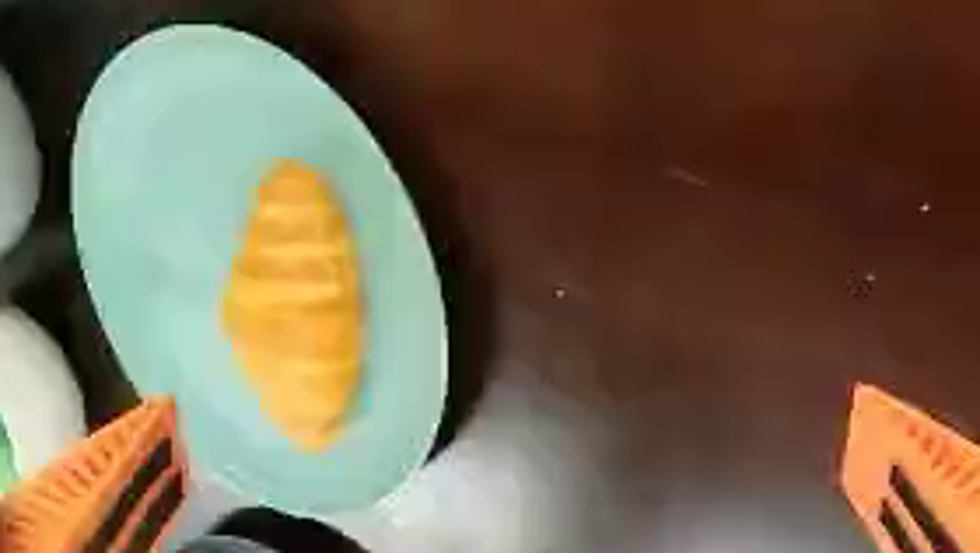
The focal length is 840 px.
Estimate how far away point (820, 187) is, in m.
0.27
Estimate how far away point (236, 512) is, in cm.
50.5
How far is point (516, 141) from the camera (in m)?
0.33
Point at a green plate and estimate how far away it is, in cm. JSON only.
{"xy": [197, 106], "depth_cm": 39.7}
